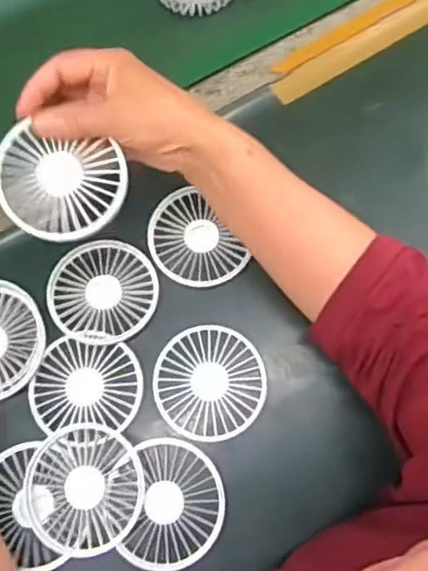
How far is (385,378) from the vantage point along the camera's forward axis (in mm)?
415

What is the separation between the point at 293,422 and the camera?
0.488 metres

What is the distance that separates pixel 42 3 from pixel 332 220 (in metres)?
0.415

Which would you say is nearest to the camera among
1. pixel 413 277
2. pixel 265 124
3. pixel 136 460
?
pixel 413 277

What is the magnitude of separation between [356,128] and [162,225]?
0.676 ft

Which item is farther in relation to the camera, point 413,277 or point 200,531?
point 200,531

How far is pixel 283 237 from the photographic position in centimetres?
42.7

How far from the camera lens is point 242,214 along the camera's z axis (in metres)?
0.430

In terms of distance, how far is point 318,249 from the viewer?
0.423 metres

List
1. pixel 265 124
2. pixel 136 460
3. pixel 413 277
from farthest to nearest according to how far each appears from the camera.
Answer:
1. pixel 265 124
2. pixel 136 460
3. pixel 413 277

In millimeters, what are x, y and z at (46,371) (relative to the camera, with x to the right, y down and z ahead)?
(-133, 67, 484)

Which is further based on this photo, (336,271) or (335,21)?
(335,21)

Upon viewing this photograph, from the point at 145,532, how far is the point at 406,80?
445 mm

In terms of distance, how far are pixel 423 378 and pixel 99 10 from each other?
0.474m

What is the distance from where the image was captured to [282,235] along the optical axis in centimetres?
42.7

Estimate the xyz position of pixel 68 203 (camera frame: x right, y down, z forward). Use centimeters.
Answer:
(-9.9, -5.6, 40.4)

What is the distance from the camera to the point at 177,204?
516mm

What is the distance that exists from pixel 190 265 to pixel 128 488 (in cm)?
17.8

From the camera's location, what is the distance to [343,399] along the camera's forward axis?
0.487 meters

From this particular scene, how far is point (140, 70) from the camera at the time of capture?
39.6 centimetres

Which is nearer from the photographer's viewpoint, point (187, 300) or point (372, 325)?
point (372, 325)

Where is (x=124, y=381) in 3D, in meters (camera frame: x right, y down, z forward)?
(-0.071, 0.074, 0.483)

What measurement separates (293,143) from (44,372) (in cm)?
29.5
